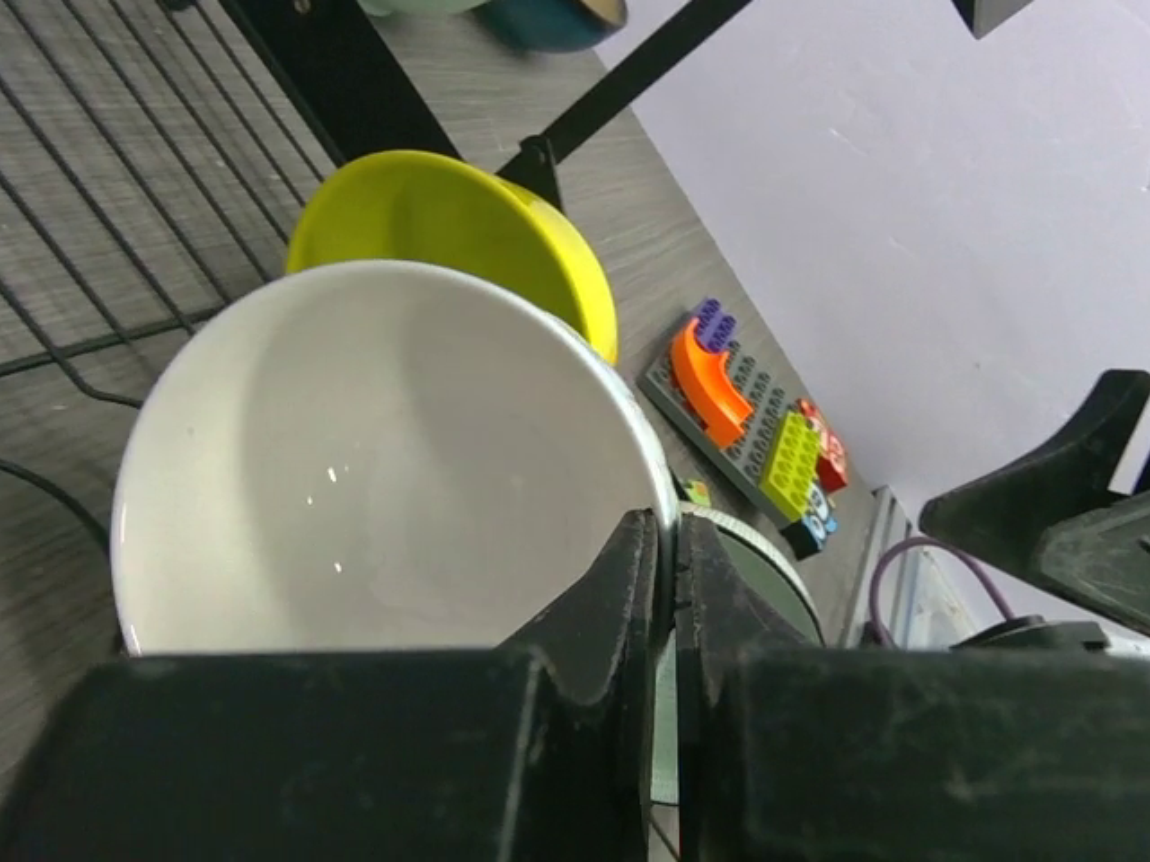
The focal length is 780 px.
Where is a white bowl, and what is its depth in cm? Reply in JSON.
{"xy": [392, 453], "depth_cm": 17.5}
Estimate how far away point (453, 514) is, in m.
0.18
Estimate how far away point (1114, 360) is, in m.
0.64
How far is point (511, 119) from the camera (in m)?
0.48
